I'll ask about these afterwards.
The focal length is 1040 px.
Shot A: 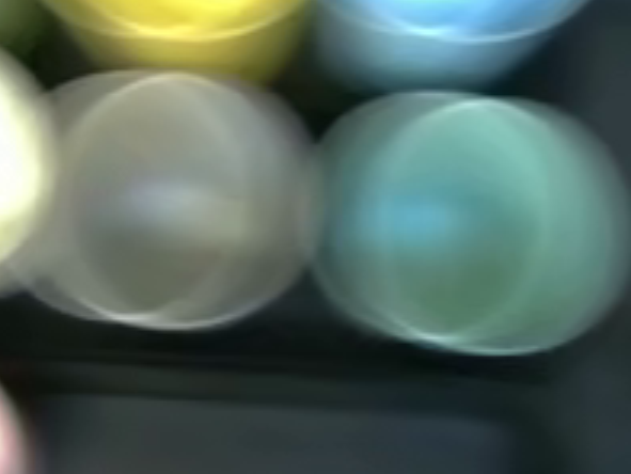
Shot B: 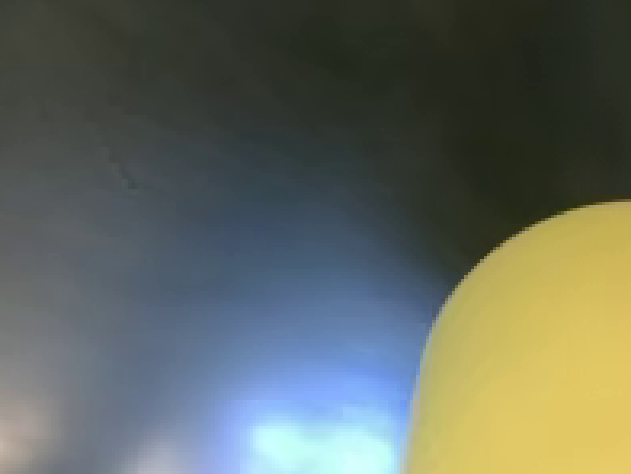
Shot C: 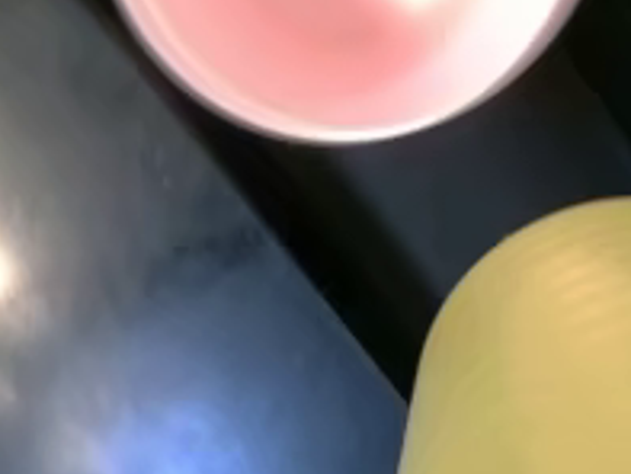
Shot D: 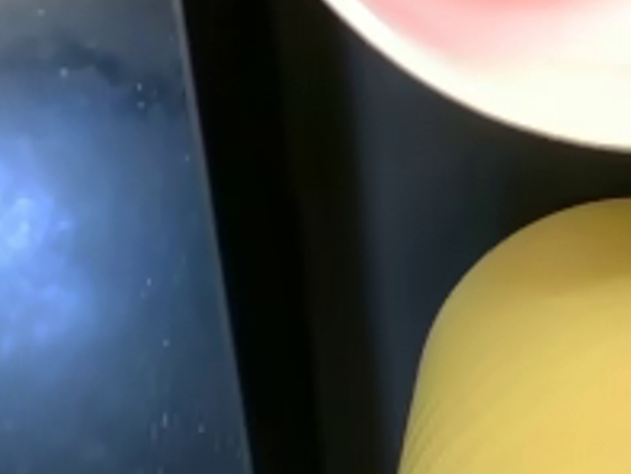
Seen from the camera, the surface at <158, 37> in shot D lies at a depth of 167 mm.
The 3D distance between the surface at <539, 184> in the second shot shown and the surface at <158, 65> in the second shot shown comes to 80 mm.
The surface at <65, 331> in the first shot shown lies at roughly 378 mm from the camera.
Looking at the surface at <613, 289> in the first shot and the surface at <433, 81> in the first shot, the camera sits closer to the surface at <433, 81> in the first shot.
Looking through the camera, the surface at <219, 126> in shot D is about 169 mm away.
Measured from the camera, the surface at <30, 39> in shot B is 204 mm away.
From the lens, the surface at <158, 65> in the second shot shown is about 206 mm away.
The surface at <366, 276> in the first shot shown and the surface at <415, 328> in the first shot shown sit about 21 mm from each other.
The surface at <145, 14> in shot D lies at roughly 166 mm from the camera.
